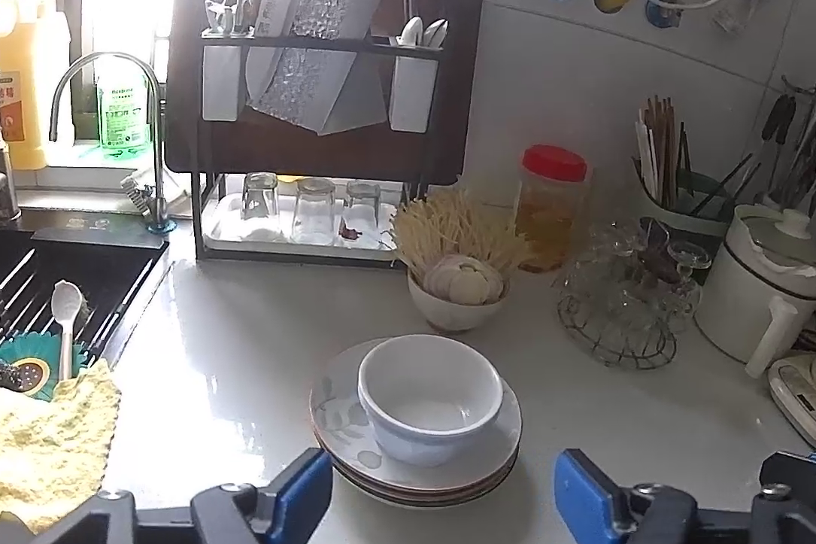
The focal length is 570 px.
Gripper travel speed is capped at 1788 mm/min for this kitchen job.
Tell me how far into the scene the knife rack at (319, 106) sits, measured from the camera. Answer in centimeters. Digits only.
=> 61.6
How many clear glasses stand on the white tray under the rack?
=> Three glasses
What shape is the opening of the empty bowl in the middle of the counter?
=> Its opening is round.
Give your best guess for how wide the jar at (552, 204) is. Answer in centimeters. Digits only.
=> 10.5
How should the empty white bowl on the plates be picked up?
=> Grip it gently by the rim and lift it straight up so the plates underneath don't shift.
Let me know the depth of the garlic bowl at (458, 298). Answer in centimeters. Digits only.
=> 60.8
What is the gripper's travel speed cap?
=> 1788 mm/min
